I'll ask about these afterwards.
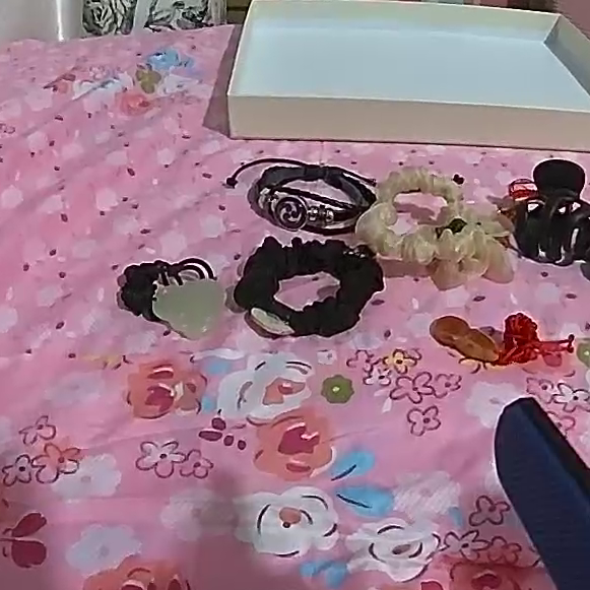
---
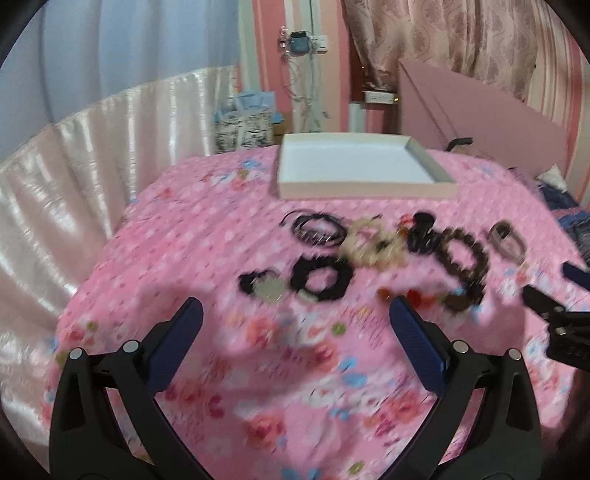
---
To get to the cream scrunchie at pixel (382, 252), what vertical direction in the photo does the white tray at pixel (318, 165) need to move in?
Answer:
down
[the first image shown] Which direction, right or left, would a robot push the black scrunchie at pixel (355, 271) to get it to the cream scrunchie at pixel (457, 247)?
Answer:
right
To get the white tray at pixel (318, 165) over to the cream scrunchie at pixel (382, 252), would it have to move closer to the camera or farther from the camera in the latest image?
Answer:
closer
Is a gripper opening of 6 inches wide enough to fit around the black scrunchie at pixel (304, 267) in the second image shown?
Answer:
yes
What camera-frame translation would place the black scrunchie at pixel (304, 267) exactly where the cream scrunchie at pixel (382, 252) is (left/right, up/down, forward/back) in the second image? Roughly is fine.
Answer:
right by 3 inches, then up by 1 inch, then back by 0 inches
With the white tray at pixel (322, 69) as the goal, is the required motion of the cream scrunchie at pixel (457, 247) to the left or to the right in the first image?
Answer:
left
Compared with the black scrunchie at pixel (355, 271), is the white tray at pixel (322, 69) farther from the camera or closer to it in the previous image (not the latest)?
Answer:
farther
